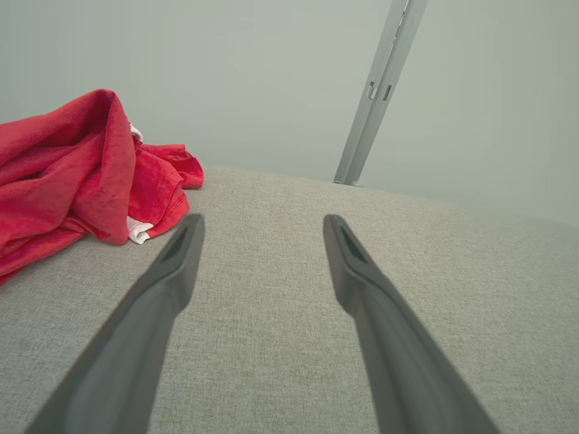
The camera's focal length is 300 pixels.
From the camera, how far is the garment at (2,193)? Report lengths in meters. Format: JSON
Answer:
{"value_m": 0.18}
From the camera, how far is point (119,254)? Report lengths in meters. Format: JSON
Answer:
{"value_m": 0.25}
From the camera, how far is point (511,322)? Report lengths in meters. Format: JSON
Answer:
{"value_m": 0.30}
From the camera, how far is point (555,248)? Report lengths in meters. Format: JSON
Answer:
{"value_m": 0.45}
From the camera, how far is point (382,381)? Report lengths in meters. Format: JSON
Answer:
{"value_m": 0.07}
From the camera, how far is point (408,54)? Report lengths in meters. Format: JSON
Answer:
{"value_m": 0.55}
